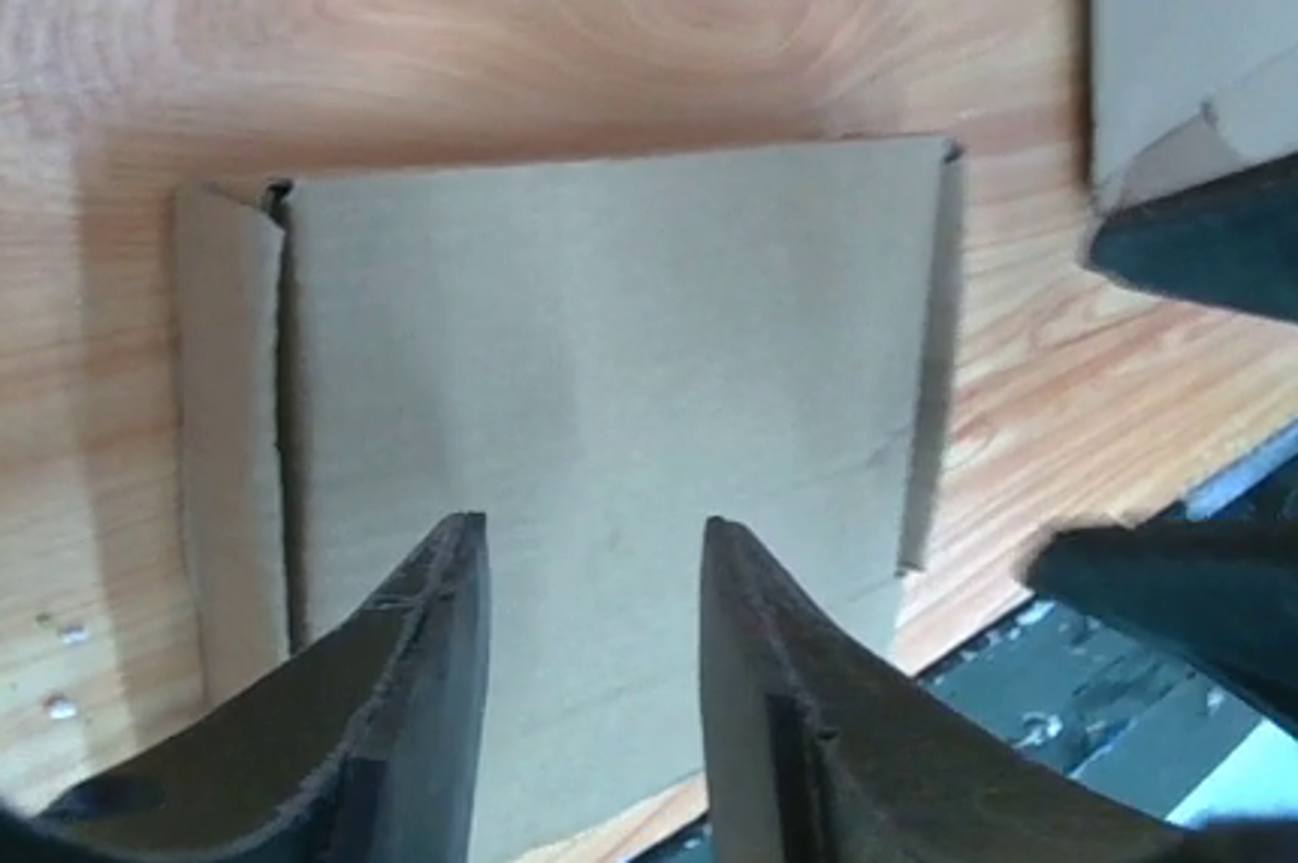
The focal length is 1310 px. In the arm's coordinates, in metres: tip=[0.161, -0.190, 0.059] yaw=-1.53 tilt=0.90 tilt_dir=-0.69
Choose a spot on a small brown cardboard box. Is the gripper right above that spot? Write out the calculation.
Small brown cardboard box: at (602, 351)
Going straight down, the gripper lands at: (458, 477)
Offset right in the picture: about 0.024 m
Offset up in the picture: about 0.013 m
Picture right, in the arm's axes = (cos(yaw), sin(yaw)) = (cos(-1.53), sin(-1.53)) = (0.041, -0.999)
Picture up, in the arm's axes = (-sin(yaw), cos(yaw)) = (0.999, 0.041)
Move = offset right * picture right + offset up * picture up = 0.024 * (0.041, -0.999) + 0.013 * (0.999, 0.041) = (0.014, -0.023) m
Target = tip + move = (0.161, -0.190) + (0.014, -0.023) = (0.175, -0.213) m
Distance to move = sqrt(0.014^2 + (-0.023)^2) = 0.027 m
Lined up (within 0.02 m)? 0.027 >= 0.02, so no
